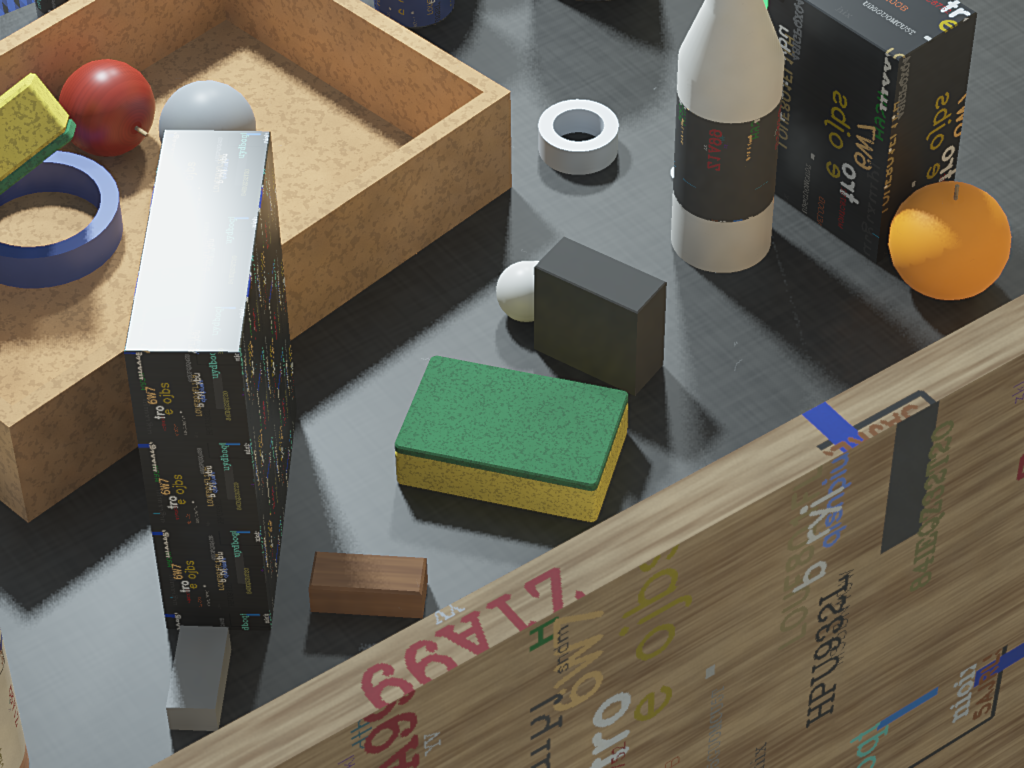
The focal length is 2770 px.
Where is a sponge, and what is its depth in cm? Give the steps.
Location: (512, 438)
Endpoints: (406, 416), (617, 458)
Size in pixels = sqrt((617 - 406)^2 + (458 - 416)^2) = 215 px
Real size: about 11.8 cm
Depth = focal length * real size / size in pixels = 2770 * 11.8 / 215 = 152.0 cm
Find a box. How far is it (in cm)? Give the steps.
Location: (869, 108)
Endpoints: (779, 132), (960, 132)
Size in pixels = 960 - 779 = 181 px
Real size: about 10.7 cm
Depth = focal length * real size / size in pixels = 2770 * 10.7 / 181 = 163.8 cm
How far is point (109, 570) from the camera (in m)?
1.485
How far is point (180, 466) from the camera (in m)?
1.365
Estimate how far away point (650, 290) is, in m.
1.538
